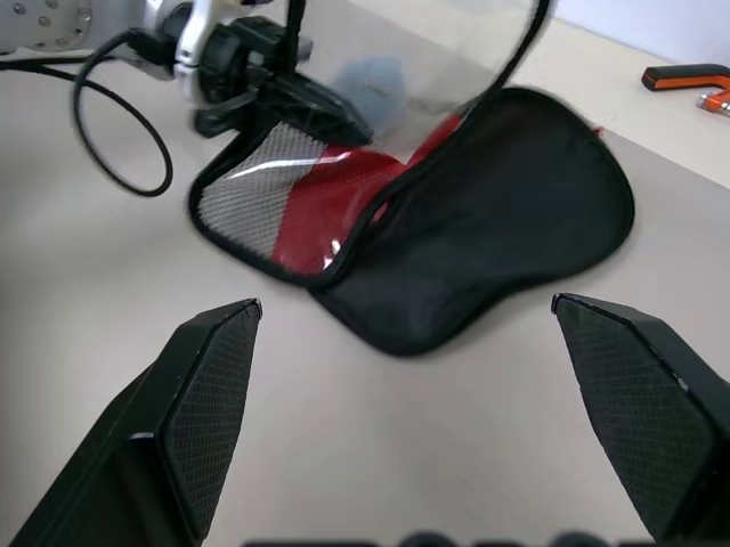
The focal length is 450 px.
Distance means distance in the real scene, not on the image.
The distance of the spot at (34, 26) from the spot at (614, 399) is about 34.6 centimeters.
From the spot at (280, 280) to the spot at (648, 437) it is 27.2 centimeters.
The camera sees the spot at (155, 378) at a depth of 6.7 centimeters.
Depth-wise, of the spot at (614, 399) and the spot at (34, 26), the nearer is the spot at (614, 399).
Looking through the camera, the spot at (280, 280) is about 32.1 centimeters away.
